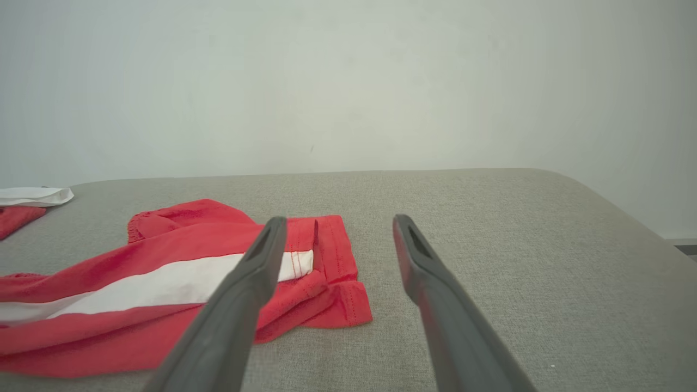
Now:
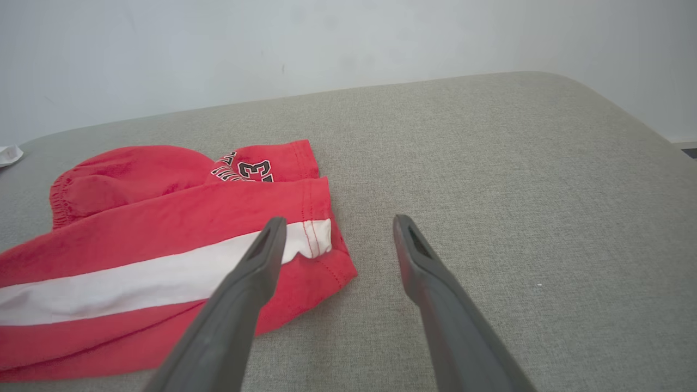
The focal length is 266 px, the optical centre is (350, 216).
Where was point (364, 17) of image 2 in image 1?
[388, 115]
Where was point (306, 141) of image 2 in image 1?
[338, 215]
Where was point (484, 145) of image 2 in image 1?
[495, 232]
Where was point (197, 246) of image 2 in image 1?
hidden
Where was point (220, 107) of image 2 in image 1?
[259, 176]
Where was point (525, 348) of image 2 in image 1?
out of view
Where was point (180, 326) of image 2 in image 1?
hidden
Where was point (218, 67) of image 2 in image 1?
[258, 142]
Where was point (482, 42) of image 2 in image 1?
[488, 141]
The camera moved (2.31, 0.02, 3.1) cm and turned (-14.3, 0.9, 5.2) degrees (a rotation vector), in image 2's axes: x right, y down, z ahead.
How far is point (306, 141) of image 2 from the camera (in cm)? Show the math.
Same point in image 1: (338, 215)
Lens distortion: small
With the camera's turn undone = (338, 215) rotated by (14.3, -0.9, -5.2) degrees = (330, 149)
Parallax in x = 330 - 306 = 24 px
Pixels from centre = 330 - 350 = -20 px
Depth = (focal length * move right - pixels from centre * move ahead) / parallax = (266 * 2.31 - (-20) * 3.1) / 24 = (614.46 - (-62)) / 24 = 676.46 / 24 = 28.2 cm
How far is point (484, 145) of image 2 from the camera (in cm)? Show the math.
Same point in image 1: (495, 232)
Lens distortion: small
With the camera's turn undone = (495, 232) rotated by (14.3, -0.9, -5.2) degrees = (491, 152)
Parallax in x = 491 - 484 = 7 px, too small to triangulate
Depth by eye ≈ 27.1 cm
